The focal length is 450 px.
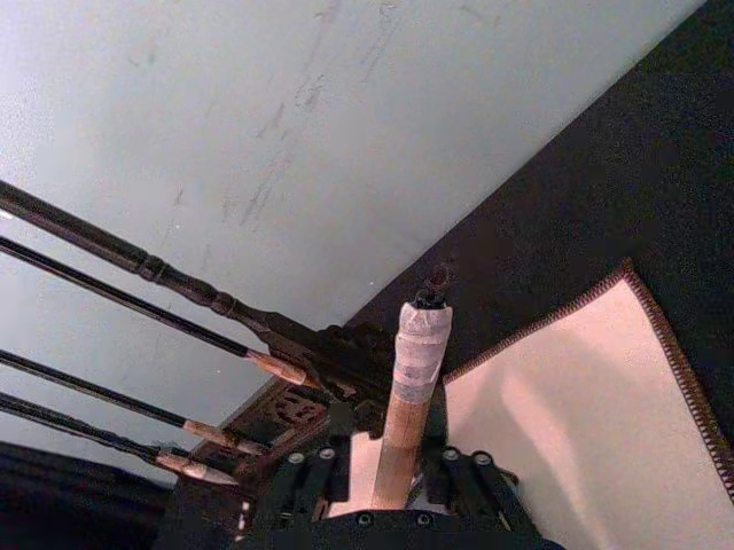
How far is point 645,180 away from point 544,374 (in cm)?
12.0

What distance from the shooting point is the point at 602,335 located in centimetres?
22.4

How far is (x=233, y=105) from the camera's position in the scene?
34.9 cm

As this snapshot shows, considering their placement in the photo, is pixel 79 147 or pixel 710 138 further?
pixel 79 147

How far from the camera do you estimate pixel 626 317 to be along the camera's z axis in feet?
0.71

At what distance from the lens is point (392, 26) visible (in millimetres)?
301

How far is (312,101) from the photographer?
0.34m

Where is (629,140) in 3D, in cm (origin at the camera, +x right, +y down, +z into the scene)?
(15.9, -8.1, 26.9)

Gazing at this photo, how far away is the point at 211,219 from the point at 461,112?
9.84 inches

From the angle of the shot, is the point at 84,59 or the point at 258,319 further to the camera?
the point at 84,59

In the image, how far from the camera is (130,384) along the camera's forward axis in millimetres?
688

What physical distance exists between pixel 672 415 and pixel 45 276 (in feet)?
1.97

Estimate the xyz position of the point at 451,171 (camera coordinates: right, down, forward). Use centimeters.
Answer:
(7.2, -8.7, 37.6)

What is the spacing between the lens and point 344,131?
35.8cm

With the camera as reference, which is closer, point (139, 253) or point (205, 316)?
point (139, 253)

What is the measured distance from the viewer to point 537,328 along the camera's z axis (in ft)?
0.86

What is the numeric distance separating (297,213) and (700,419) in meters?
0.34

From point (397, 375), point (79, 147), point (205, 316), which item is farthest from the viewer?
point (205, 316)

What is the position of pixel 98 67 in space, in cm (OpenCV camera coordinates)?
(-19.9, -15.6, 33.4)

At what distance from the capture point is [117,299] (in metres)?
0.23

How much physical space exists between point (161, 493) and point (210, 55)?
97.7 centimetres

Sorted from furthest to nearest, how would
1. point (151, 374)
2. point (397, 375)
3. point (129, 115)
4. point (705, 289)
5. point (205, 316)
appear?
1. point (151, 374)
2. point (205, 316)
3. point (129, 115)
4. point (705, 289)
5. point (397, 375)

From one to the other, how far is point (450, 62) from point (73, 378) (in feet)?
1.12
